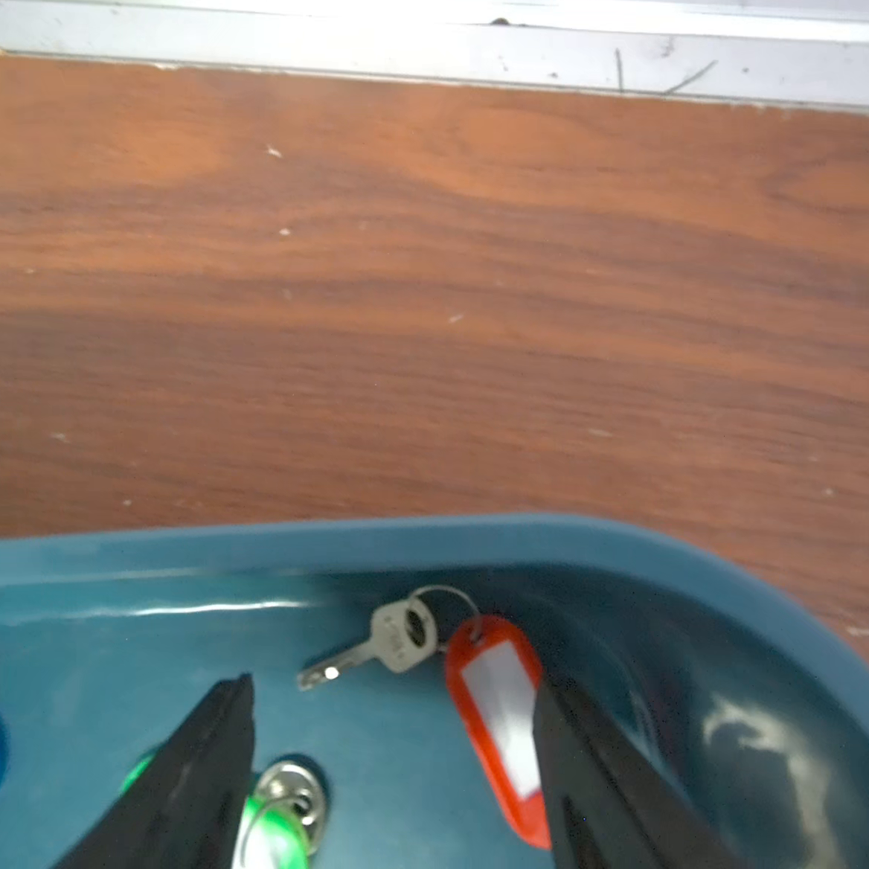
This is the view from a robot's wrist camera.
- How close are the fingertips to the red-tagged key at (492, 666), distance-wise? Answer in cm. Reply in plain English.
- Right now, the red-tagged key is 3.4 cm from the gripper tips.
